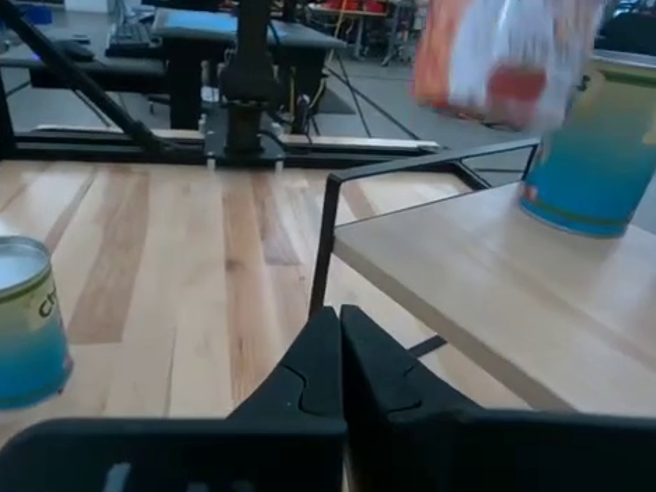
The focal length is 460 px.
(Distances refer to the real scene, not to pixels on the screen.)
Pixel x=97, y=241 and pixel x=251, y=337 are 22.5 cm apart.
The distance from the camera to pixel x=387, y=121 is 361.8 cm.
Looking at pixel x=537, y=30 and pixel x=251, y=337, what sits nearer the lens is pixel x=537, y=30.
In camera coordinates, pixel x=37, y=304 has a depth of 26.6 cm.
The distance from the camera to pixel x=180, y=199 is 59.0 cm.
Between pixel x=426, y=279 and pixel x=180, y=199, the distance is 44.5 cm.
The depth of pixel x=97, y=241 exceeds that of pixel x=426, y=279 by 25.2 cm.
